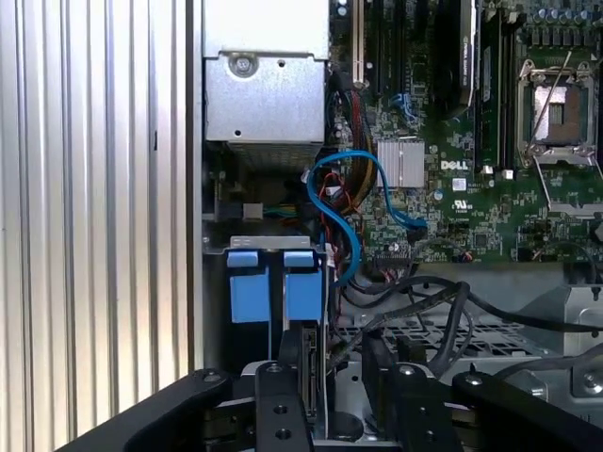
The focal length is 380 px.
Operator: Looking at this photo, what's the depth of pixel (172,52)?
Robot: I'd say 350 mm.
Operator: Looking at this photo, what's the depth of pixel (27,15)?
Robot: I'd say 337 mm.
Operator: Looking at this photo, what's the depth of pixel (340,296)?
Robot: I'd say 356 mm.
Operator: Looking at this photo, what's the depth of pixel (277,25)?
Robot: I'd say 192 mm.
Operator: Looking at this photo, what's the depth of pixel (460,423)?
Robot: I'd say 100 mm.
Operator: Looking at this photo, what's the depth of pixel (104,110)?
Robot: I'd say 345 mm.
